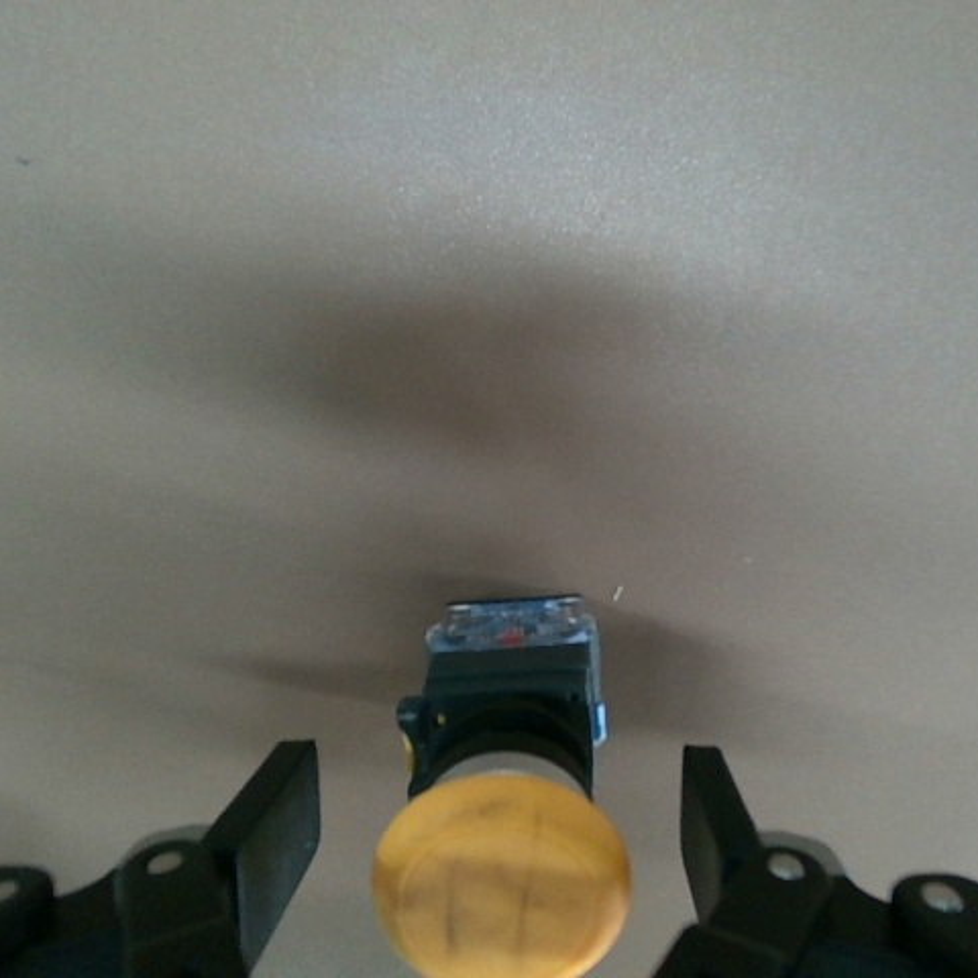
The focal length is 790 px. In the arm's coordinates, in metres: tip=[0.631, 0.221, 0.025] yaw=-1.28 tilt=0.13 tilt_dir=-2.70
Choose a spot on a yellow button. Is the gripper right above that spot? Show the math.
Yellow button: pixel (502, 879)
Where the gripper would land: (505, 779)
Gap right in the picture: about 0.001 m
Gap up in the picture: about 0.015 m (measured parallel to the ground, though from here the point appears below the landing spot)
Picture right, in the arm's axes = (cos(yaw), sin(yaw)) = (cos(-1.28), sin(-1.28)) = (0.287, -0.958)
Picture up, in the arm's axes = (-sin(yaw), cos(yaw)) = (0.958, 0.287)
Move = gap right * picture right + gap up * picture up = 0.001 * (0.287, -0.958) + 0.015 * (0.958, 0.287) = (0.015, 0.003) m
Target = tip + move = (0.631, 0.221) + (0.015, 0.003) = (0.646, 0.224) m
Distance to move = sqrt(0.015^2 + 0.003^2) = 0.015 m
Lined up (within 0.02 m)? 0.015 < 0.02, so yes
